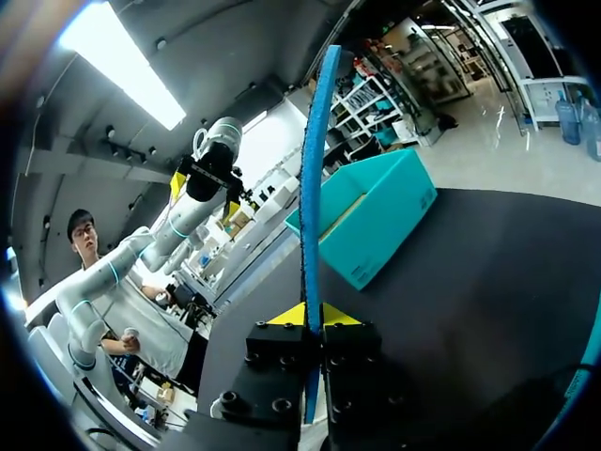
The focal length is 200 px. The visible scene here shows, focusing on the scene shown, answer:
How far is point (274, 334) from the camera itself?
7.6 centimetres

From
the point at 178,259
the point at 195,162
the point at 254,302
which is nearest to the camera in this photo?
the point at 195,162

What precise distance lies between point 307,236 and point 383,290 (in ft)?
1.010

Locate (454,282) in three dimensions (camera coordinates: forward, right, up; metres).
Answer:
(0.239, 0.210, -0.077)

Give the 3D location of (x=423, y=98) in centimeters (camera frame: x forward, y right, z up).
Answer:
(236.8, 178.6, 221.1)

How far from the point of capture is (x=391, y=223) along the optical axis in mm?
372

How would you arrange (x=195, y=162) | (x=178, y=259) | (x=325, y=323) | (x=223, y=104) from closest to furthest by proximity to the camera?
(x=325, y=323) → (x=195, y=162) → (x=178, y=259) → (x=223, y=104)

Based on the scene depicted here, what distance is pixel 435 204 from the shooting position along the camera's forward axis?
397 mm

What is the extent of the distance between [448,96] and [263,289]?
18.672 ft

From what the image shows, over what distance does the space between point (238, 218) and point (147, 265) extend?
390.6 cm

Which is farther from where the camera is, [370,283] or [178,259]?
[178,259]

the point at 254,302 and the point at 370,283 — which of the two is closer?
the point at 370,283

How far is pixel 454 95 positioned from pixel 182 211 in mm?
5708

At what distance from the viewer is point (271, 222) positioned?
5.678 feet

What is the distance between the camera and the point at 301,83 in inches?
163.33

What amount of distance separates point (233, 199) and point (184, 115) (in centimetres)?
245.2

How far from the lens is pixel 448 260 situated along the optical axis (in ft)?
0.898

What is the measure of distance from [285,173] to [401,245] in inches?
149.67

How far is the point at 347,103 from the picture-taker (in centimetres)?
328.6

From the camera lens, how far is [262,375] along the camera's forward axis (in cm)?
5.9

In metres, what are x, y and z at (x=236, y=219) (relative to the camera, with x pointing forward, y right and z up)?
(4.236, -1.804, 0.268)

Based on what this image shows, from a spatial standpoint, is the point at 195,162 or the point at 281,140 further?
the point at 281,140

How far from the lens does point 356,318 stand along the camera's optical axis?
331mm
